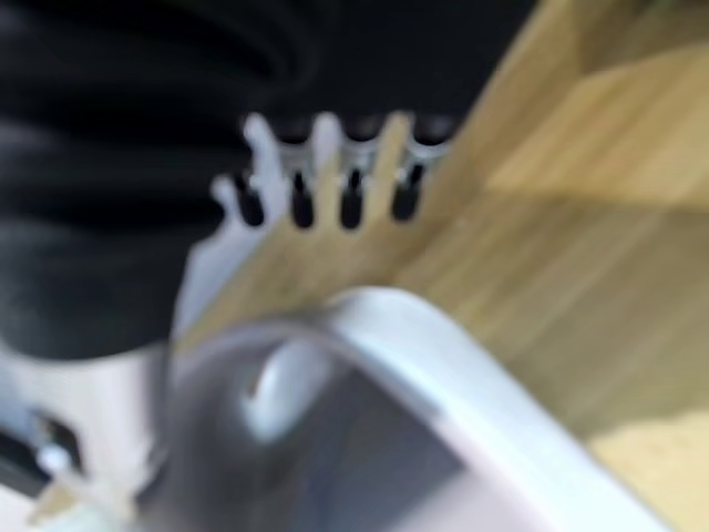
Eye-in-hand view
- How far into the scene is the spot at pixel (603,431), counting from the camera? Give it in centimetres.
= 11.9
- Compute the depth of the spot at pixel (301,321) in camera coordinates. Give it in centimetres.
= 10.6
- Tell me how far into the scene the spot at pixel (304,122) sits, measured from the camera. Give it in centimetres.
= 8.3
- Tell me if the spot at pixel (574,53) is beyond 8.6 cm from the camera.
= yes
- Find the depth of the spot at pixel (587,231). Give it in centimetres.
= 13.1
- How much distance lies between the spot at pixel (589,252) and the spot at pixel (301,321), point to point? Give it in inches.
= 4.4
